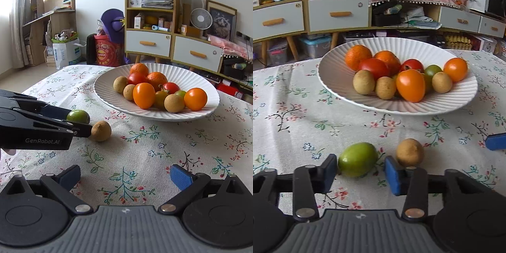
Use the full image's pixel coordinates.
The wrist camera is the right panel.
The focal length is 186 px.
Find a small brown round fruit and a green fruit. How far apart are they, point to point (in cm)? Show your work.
Small brown round fruit: pixel (409, 152), depth ≈ 15.3 cm
Green fruit: pixel (357, 158), depth ≈ 14.4 cm
Gap across the image ≈ 4.5 cm
Depth gap = 15.3 - 14.4 = 0.9 cm
Distance = √(gap across the image² + depth gap²) = √(4.5² + 0.9²) = 4.6 cm
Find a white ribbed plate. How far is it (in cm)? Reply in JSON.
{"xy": [336, 80], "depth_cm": 21.9}
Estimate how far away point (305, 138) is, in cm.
18.7
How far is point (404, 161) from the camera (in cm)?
15.4
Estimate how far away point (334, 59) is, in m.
0.26
